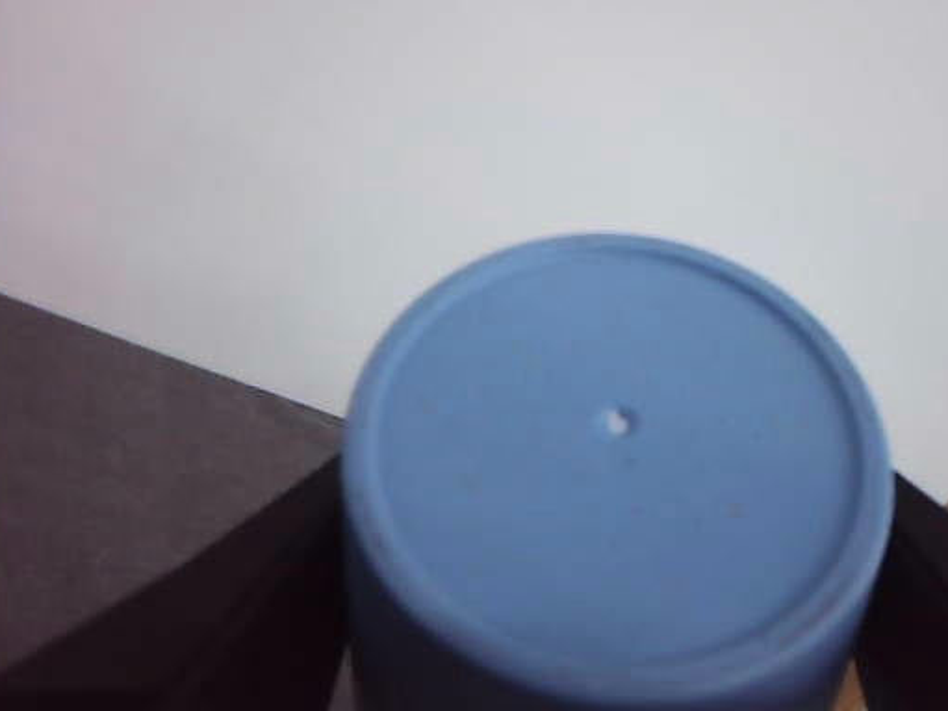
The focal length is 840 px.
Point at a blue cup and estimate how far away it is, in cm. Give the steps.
Location: (618, 478)
Endpoints: (343, 469), (889, 473)
Span in pixels = sqrt((889 - 343)^2 + (473 - 469)^2) = 546 px
True span ≈ 5.4 cm
Distance = focal length * true span / span in pixels = 840 * 5.4 / 546 = 8.3 cm
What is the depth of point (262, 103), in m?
0.483
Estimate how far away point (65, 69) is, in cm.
43.3
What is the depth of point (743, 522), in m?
0.080
